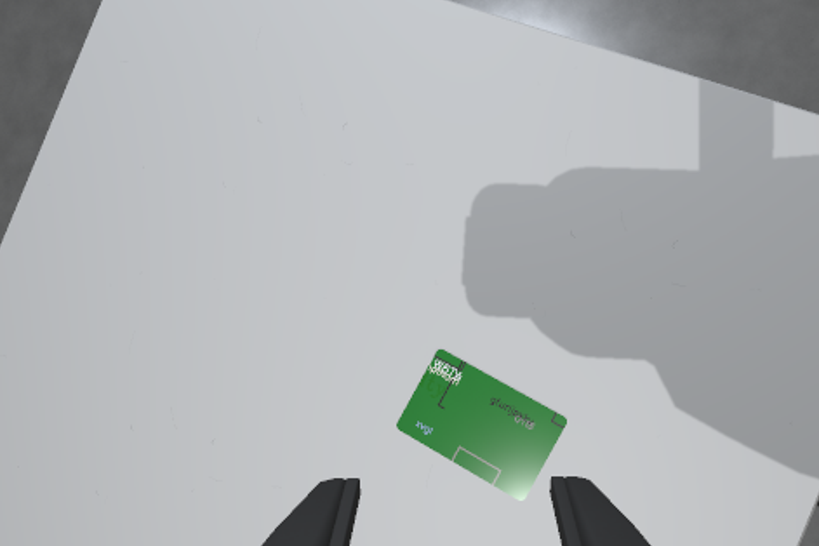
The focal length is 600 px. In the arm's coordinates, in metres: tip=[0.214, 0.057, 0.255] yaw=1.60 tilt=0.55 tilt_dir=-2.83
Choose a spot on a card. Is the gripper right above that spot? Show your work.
Card: at (482, 425)
Going straight down, the gripper lands at: (524, 428)
Error right in the image ≈ -0.024 m
Error up in the image ≈ 0.002 m
Image right, in the arm's axes = (cos(yaw), sin(yaw)) = (cos(1.60), sin(1.60)) = (-0.029, 1.000)
Image up, in the arm's axes = (-sin(yaw), cos(yaw)) = (-1.000, -0.029)
Move = error right × image right + error up × image up = -0.024 × (-0.029, 1.000) + 0.002 × (-1.000, -0.029) = (-0.001, -0.024) m
Target = tip + move = (0.214, 0.057) + (-0.001, -0.024) = (0.213, 0.033) m
Length of the move = √((-0.001)² + (-0.024)²) = 0.024 m
Lined up (within 0.02 m)? 0.024 ≥ 0.02, so no
